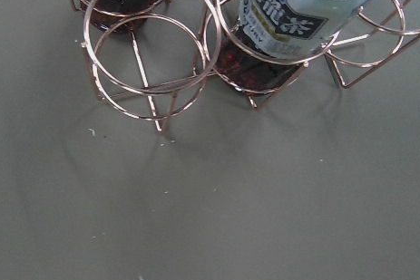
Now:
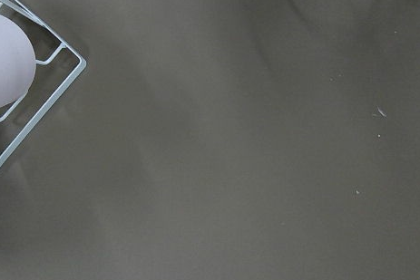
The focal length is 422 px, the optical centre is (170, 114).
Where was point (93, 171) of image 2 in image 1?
out of view
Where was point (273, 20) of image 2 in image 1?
[42, 163]
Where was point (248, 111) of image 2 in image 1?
out of view
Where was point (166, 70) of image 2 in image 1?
out of view
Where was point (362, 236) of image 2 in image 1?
out of view
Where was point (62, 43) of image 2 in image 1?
out of view
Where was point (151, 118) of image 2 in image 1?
out of view
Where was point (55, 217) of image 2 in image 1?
out of view
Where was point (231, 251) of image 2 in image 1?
out of view
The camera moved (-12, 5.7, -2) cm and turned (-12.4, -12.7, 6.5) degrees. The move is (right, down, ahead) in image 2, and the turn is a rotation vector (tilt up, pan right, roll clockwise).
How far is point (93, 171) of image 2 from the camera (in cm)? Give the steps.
Same point in image 1: out of view, so can't triangulate
Estimated depth ≈ 40.6 cm
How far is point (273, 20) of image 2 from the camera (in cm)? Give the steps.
Same point in image 1: (42, 163)
Lens distortion: small
Without the rotation = (42, 163) rotated by (12.4, 12.7, -6.5) degrees = (141, 79)
Disparity in x = 141 - 273 = -132 px
Pixels from centre = 141 - 170 = -29 px
Depth = (focal length * move right - pixels from centre * move ahead) / disparity = (422 * (-12) - (-29) * (-2)) / (-132) = (-5064 - 58) / (-132) = -5122 / (-132) = 38.8 cm
